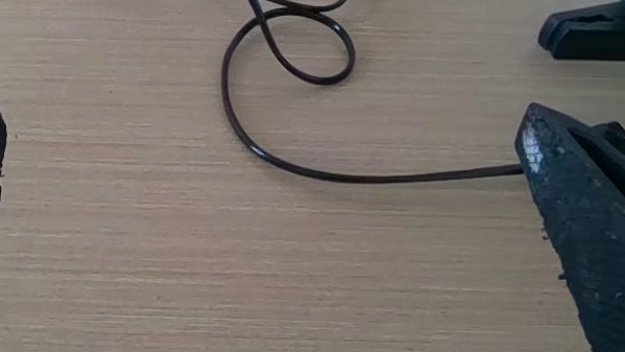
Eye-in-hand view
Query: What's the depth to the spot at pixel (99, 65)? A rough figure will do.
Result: 34 cm
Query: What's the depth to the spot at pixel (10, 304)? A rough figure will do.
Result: 25 cm
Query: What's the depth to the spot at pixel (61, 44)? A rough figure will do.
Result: 35 cm
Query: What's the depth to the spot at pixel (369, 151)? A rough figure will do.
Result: 32 cm
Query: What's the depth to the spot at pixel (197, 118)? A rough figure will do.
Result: 33 cm
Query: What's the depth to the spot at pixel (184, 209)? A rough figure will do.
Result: 29 cm
